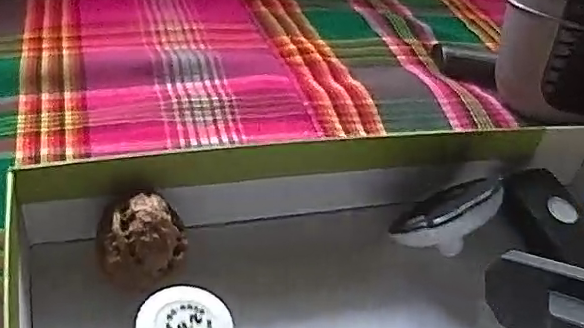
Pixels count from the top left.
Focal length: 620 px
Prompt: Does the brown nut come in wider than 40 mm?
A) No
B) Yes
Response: A)

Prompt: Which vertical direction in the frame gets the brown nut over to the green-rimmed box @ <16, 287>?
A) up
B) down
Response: B)

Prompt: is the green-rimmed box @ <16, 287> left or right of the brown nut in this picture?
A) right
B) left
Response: B)

